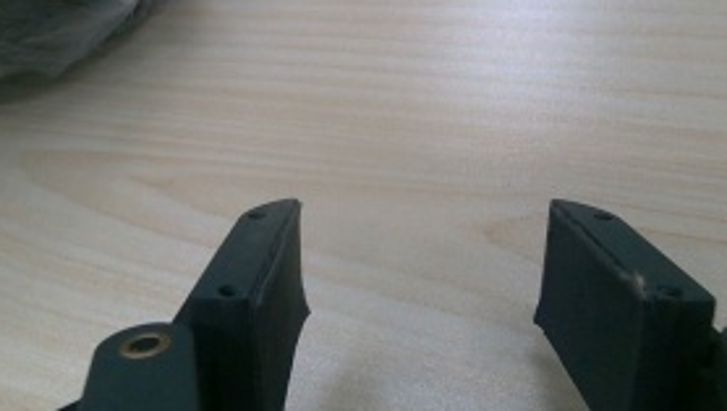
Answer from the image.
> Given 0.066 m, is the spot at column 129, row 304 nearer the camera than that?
no
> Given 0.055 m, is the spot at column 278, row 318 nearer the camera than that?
no
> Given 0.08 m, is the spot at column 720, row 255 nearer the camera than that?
no
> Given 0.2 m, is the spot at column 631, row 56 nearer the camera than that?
yes
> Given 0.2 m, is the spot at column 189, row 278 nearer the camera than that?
yes
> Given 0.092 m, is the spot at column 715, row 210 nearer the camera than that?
no
